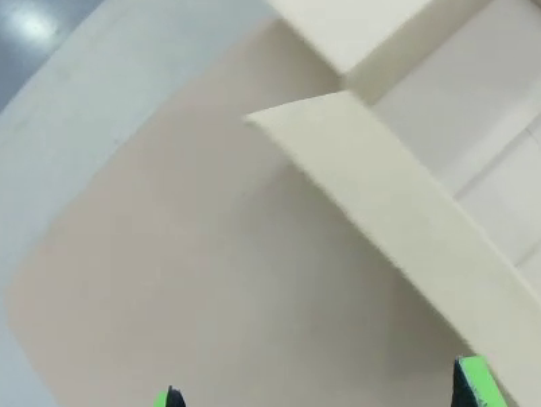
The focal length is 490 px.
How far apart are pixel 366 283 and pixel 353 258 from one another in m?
0.03

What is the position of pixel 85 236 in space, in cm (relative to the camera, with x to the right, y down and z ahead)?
(-21.5, 3.6, 53.7)

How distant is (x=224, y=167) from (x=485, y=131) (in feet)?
0.89

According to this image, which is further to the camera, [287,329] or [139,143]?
[139,143]

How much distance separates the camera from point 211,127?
51.7 centimetres

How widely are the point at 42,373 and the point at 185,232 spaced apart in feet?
0.86

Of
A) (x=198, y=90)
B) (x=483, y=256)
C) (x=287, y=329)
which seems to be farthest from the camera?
(x=198, y=90)

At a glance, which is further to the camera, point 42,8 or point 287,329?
point 42,8

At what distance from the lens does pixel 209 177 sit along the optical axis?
1.677 feet

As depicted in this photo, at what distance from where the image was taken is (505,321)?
29.5 cm

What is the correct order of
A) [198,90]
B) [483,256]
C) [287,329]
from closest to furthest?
[483,256]
[287,329]
[198,90]

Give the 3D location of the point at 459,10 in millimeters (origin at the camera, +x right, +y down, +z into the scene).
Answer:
(182, -191, 426)

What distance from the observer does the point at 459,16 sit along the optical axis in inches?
17.23

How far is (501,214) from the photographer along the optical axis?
43.9 cm

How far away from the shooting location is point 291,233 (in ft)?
1.59

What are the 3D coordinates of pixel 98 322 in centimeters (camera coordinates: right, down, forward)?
(-19.6, 13.3, 52.0)

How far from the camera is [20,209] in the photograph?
1.61 metres

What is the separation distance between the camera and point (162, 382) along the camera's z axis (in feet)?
1.62

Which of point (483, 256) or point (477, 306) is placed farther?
point (483, 256)

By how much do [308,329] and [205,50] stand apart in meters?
1.23

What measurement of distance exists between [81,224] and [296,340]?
0.919 ft

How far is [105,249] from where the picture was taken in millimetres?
529

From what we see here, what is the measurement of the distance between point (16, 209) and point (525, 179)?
166.2 cm
